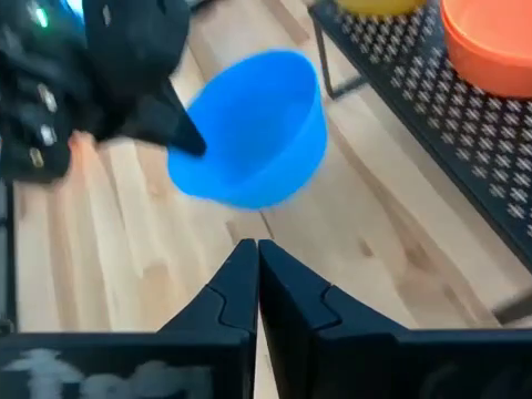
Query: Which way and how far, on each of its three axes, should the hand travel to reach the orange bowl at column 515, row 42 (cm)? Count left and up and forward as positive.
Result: (-19.2, 7.0, 18.0)
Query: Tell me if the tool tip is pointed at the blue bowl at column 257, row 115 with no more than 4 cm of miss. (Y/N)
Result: Y
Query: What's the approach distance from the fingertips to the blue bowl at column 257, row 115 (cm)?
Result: 19.4
